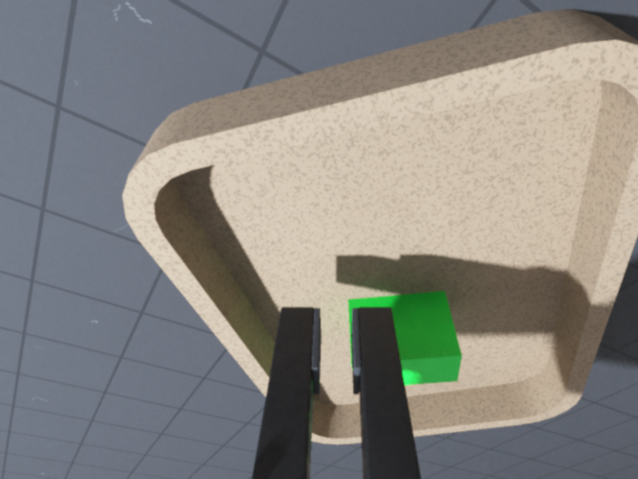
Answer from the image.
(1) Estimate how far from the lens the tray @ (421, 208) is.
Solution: 12.7 cm
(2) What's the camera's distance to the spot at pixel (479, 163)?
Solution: 11.5 cm
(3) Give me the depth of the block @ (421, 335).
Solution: 14.2 cm
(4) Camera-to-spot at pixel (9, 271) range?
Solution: 15.4 cm
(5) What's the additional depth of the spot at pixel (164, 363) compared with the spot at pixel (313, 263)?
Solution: 5.3 cm
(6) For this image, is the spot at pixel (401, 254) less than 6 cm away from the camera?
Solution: no
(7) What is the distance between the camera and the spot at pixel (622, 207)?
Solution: 10.3 cm
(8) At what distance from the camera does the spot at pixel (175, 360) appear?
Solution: 19.6 cm
